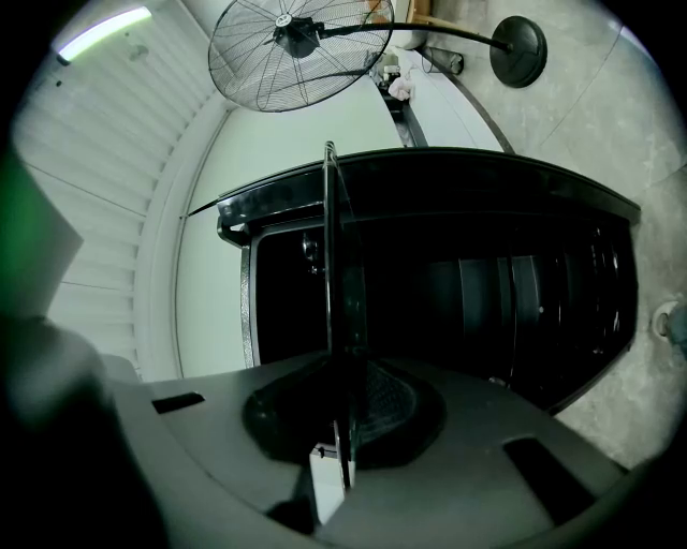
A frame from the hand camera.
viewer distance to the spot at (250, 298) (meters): 0.212
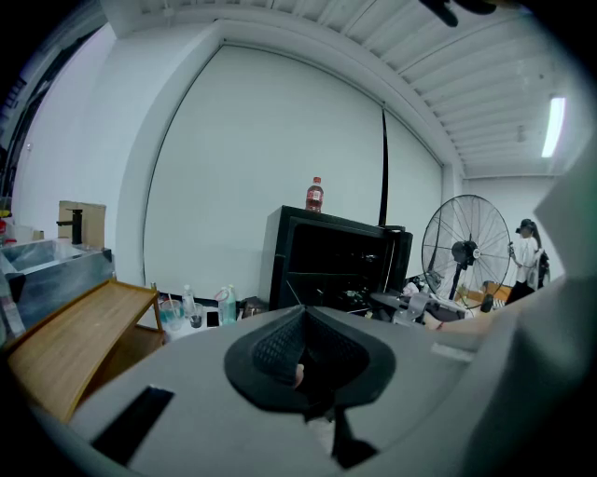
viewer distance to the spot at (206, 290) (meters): 0.742
